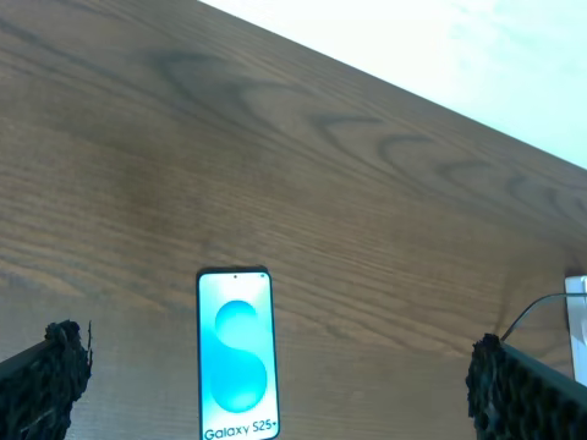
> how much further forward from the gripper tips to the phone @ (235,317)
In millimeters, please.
About 231 millimeters along the axis.
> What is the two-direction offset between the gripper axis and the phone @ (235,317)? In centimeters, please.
Go 4.1 centimeters to the left and 17.9 centimeters down.
